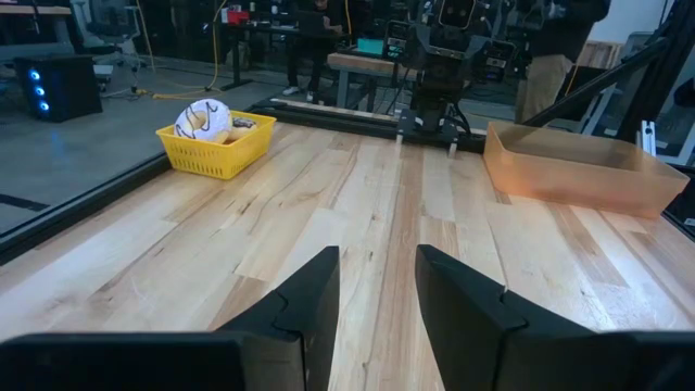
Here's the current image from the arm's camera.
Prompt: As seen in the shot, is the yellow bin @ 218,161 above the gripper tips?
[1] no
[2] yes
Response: [2]

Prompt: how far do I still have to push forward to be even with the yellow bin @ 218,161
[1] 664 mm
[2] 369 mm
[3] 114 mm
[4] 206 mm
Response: [2]

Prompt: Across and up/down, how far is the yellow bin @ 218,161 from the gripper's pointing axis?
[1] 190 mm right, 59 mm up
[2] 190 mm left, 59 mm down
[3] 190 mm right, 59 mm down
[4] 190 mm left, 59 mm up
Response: [2]

